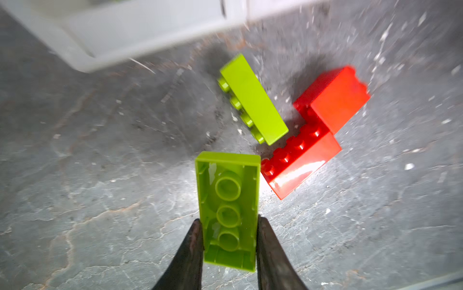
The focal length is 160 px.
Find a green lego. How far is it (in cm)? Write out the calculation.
Location: (227, 172)
Edge pixels: (222, 265), (228, 153)
Apparent span = √((228 - 222)² + (265 - 153)²) = 112 px
True span ≈ 6.4 cm
Depth = focal length × true span / apparent span = 160 × 6.4 / 112 = 9.1 cm
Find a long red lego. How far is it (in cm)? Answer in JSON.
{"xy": [336, 96], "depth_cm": 12.6}
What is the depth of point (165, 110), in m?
0.147
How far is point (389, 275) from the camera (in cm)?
20.7
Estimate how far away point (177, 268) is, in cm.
6.4
